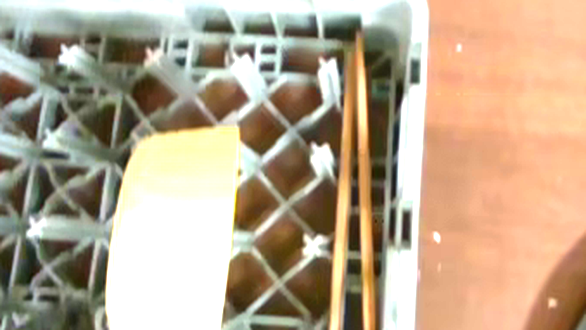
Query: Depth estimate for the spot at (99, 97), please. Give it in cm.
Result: 43.7 cm.
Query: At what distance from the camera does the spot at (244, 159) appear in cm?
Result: 40.9 cm.
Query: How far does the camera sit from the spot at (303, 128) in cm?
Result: 41.3 cm.
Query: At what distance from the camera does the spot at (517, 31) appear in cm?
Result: 42.1 cm.
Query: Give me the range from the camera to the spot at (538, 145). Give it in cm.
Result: 40.6 cm.
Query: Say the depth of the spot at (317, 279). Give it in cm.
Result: 40.0 cm.
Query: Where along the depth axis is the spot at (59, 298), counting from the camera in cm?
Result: 41.9 cm.
